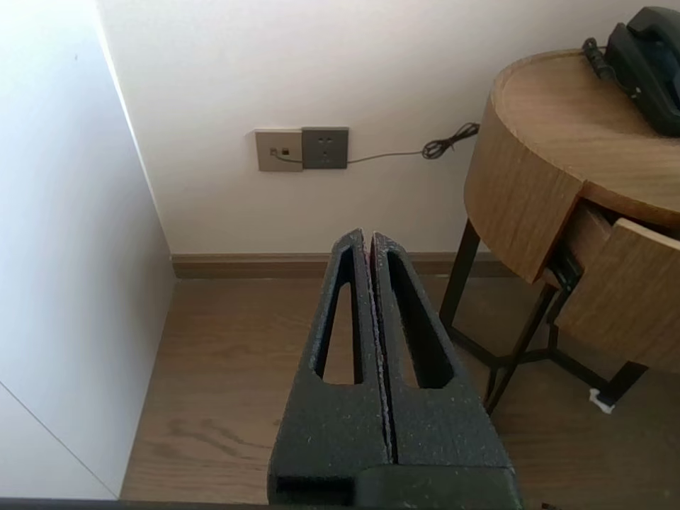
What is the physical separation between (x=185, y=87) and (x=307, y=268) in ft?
1.688

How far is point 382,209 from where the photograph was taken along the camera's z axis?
1.037 metres

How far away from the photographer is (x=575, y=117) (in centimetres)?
56.4

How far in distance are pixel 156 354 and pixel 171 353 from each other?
32 millimetres

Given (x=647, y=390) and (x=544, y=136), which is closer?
(x=544, y=136)

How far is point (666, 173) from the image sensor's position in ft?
1.595

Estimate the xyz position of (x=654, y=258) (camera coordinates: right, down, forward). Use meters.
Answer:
(0.277, 0.004, 0.409)

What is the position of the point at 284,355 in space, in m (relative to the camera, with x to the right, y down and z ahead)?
(-0.122, 0.220, 1.014)

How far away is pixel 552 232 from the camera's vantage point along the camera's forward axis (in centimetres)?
51.1

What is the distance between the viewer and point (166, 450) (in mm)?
878

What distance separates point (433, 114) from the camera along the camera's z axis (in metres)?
0.861

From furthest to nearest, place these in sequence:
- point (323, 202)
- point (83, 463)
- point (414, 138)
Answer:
point (323, 202) > point (414, 138) > point (83, 463)

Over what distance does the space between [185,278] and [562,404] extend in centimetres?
90.4

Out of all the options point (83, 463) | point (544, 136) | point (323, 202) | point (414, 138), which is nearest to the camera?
point (544, 136)

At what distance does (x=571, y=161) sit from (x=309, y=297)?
0.728m

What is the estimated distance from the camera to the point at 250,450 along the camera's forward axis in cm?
88.0

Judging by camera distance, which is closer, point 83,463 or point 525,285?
point 83,463

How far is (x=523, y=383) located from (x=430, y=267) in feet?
1.148

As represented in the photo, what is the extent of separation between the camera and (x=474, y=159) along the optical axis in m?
0.629

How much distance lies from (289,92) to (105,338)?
1.742 feet

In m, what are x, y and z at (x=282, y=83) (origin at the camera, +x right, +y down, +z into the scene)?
(-0.101, -0.300, 0.809)

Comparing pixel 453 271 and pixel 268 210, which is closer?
pixel 453 271

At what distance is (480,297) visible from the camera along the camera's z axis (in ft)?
3.695
